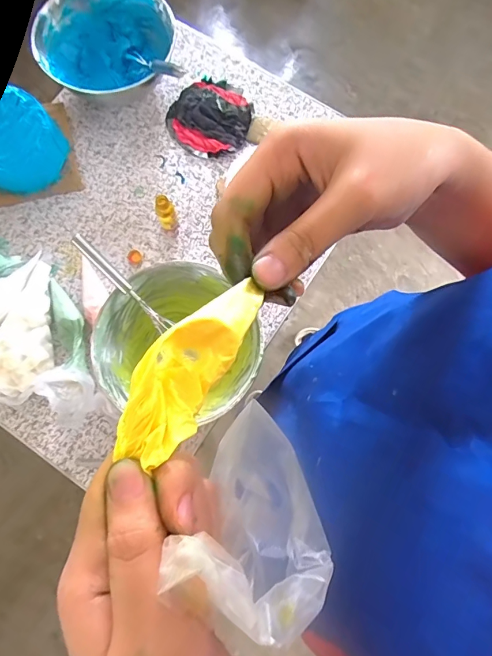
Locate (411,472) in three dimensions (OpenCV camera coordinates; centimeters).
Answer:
(7.8, 6.8, 19.6)

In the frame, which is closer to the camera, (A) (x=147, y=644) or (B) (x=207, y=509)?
(A) (x=147, y=644)

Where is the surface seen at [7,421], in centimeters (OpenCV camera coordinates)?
(-38.1, 14.9, 66.2)

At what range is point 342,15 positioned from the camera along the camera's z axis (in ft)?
5.187

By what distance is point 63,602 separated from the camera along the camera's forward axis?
0.463 ft

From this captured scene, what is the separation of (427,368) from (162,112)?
73.3cm

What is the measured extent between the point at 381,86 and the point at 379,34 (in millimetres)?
238

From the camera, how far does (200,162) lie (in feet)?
2.468

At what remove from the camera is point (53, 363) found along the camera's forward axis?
65.8 cm

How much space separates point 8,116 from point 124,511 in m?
0.735

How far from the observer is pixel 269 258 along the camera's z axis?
0.578 feet

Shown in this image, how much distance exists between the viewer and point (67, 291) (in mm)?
701

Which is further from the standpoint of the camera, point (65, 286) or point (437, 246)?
point (65, 286)

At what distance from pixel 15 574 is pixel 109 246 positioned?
1.130m

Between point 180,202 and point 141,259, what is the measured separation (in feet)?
0.416

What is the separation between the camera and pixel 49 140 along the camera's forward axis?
2.222 ft

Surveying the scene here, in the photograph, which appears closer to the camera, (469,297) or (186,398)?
(186,398)

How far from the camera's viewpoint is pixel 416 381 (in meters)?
0.227

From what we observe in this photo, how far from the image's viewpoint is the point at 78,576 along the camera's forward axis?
142mm

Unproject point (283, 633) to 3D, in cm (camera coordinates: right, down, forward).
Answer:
(1.2, 9.5, 13.1)

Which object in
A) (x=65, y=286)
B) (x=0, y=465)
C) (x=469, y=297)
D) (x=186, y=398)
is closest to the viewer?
(x=186, y=398)

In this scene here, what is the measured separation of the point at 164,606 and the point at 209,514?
38 millimetres

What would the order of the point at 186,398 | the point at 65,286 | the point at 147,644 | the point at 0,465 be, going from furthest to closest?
the point at 0,465 > the point at 65,286 > the point at 186,398 > the point at 147,644
